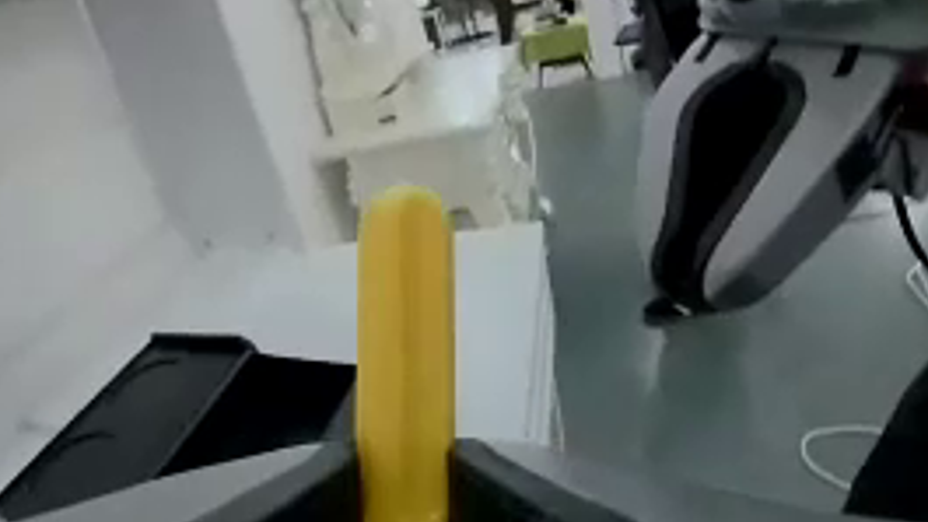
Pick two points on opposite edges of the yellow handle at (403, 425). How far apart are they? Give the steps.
Physical span ≈ 2.0 cm
Endpoints: (355, 425), (453, 425)
Span in pixels = 453 - 355 = 98 px
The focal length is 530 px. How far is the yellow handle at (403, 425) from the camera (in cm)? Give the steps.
Depth = focal length * physical span / span in pixels = 530 * 2.0 / 98 = 10.8 cm
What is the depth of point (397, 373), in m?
0.10
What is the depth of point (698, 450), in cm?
118.8
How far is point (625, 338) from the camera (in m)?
1.62
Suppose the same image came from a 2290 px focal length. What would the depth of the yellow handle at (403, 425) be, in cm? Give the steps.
Depth = focal length * physical span / span in pixels = 2290 * 2.0 / 98 = 46.7 cm
